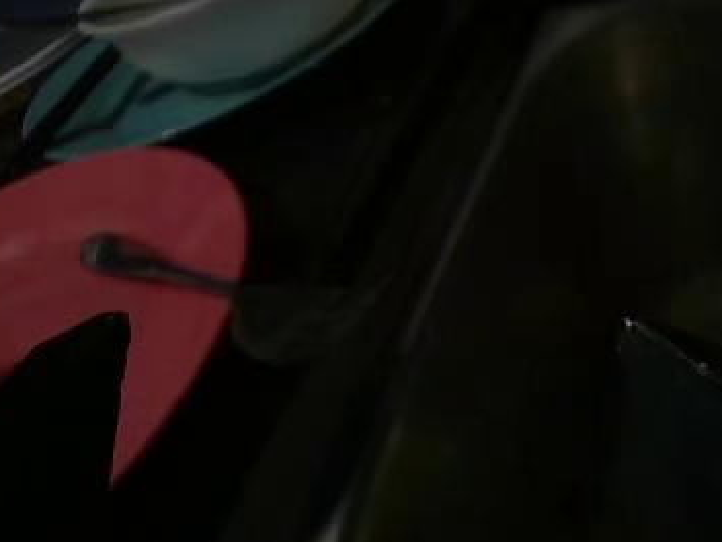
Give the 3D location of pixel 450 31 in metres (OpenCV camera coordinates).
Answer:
(0.037, -0.099, 0.343)

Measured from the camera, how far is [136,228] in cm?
29.4

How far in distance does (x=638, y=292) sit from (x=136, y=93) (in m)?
0.273

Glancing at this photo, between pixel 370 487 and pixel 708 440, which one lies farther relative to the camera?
pixel 370 487

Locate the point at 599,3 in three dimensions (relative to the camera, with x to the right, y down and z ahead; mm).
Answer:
(107, -120, 373)

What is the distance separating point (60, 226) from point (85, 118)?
91 mm

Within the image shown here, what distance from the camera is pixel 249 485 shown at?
0.695 ft

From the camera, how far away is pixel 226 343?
0.233m

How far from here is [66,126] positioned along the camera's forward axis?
1.243ft

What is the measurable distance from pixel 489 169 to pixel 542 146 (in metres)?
0.042

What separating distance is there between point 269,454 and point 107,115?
9.64 inches

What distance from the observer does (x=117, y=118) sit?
40.2 centimetres

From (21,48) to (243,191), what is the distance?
284 mm

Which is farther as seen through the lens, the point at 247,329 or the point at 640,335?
the point at 247,329

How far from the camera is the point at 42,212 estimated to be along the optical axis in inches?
12.88

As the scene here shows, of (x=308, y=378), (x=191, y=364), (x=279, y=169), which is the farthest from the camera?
(x=279, y=169)

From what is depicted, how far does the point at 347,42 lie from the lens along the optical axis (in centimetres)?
34.1

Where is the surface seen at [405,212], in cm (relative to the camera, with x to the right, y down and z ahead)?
(1.5, -2.0, 28.6)

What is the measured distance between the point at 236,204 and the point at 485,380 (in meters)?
0.106

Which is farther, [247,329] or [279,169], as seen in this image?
[279,169]

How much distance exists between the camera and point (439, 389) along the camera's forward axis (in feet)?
0.875

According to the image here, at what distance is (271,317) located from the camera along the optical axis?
0.703ft

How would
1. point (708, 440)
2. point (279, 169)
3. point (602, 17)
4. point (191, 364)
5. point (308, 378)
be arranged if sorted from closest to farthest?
point (708, 440), point (191, 364), point (308, 378), point (279, 169), point (602, 17)
